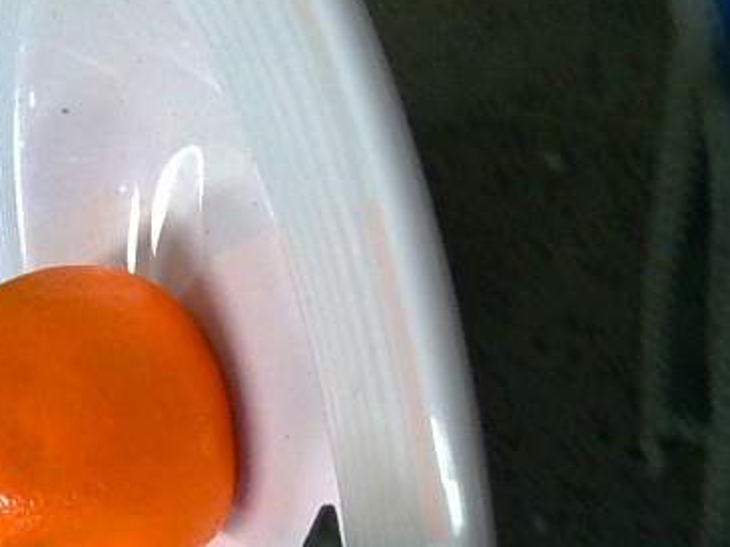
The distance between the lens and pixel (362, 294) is 67 millimeters.
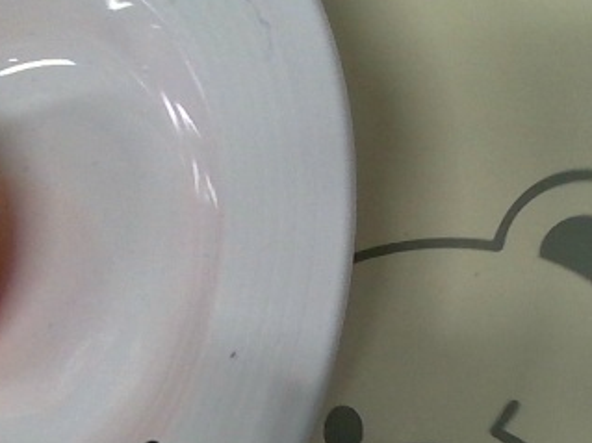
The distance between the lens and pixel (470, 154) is 156 millimeters.
